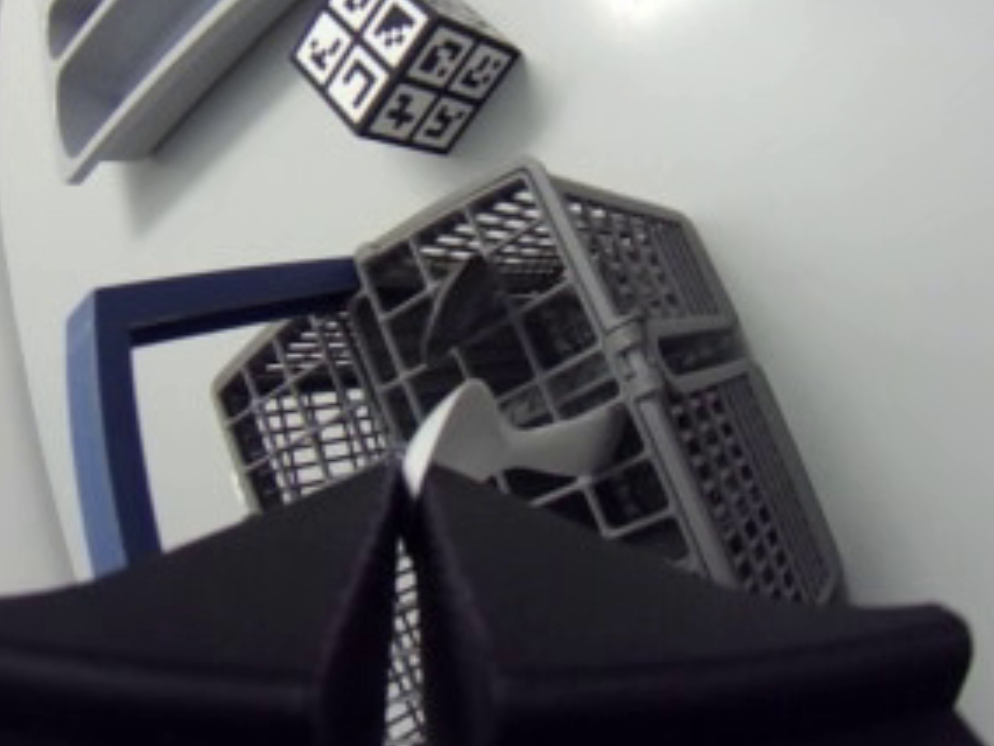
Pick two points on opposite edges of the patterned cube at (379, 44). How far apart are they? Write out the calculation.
True size ≈ 8.0 cm
Endpoints: (324, 4), (474, 113)
Size in pixels = √((474 - 324)² + (113 - 4)²) = 185 px
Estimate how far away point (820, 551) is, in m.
0.231
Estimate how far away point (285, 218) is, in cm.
42.8
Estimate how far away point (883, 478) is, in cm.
23.7
